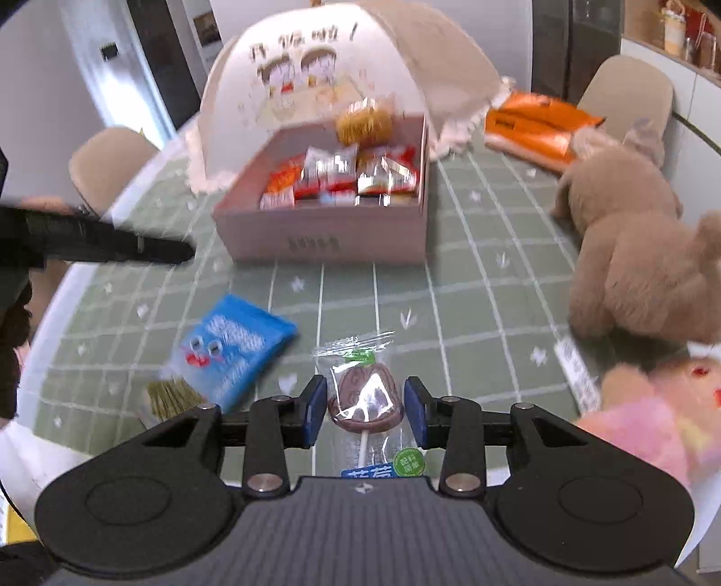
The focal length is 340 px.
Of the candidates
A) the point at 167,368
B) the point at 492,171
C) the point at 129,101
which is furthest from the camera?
the point at 129,101

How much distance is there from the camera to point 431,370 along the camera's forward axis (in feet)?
0.76

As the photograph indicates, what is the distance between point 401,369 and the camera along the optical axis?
23.8cm

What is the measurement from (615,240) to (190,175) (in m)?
0.61

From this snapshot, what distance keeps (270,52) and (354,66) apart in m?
0.14

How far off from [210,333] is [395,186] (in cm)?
22.3

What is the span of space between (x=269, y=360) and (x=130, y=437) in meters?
0.15

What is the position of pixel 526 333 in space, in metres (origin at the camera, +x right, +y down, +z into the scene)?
(0.124, 0.022, 0.236)

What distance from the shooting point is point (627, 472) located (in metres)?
0.05

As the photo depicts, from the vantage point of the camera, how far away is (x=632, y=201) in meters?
0.19

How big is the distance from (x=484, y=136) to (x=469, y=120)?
8.7cm

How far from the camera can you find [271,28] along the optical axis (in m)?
0.39

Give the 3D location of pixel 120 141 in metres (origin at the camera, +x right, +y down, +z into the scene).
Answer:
(-0.863, -0.578, 0.849)

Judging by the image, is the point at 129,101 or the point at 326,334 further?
the point at 129,101

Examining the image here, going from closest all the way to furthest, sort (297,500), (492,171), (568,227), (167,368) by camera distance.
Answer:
1. (297,500)
2. (167,368)
3. (568,227)
4. (492,171)

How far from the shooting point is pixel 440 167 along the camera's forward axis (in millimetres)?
389

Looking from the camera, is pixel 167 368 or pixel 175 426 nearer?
pixel 175 426

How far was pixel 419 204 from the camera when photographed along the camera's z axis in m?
0.25

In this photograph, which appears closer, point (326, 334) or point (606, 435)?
point (606, 435)

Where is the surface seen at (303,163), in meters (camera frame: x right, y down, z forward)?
(-0.068, -0.159, 0.351)

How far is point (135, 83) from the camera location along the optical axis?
1963 millimetres

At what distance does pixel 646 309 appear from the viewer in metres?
0.14

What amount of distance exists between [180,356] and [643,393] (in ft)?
1.13
